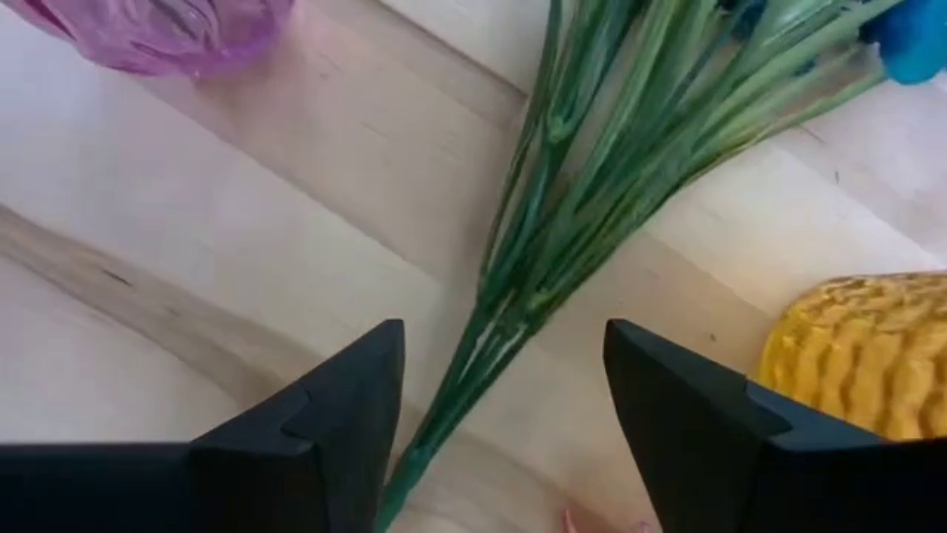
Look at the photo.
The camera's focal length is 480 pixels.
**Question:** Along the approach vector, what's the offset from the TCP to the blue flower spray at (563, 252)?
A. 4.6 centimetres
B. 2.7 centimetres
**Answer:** B

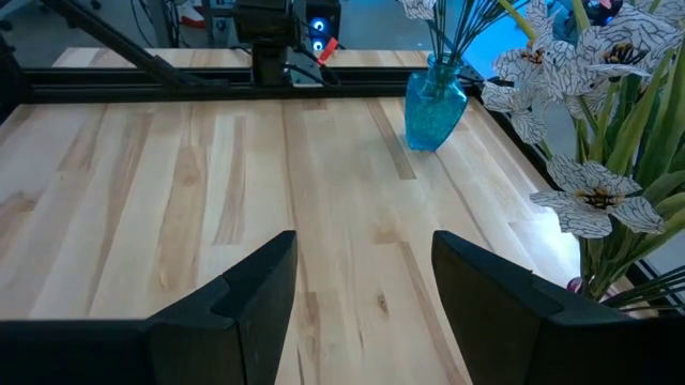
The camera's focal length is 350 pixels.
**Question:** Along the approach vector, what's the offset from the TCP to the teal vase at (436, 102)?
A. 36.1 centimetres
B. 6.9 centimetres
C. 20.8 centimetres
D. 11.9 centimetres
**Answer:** A

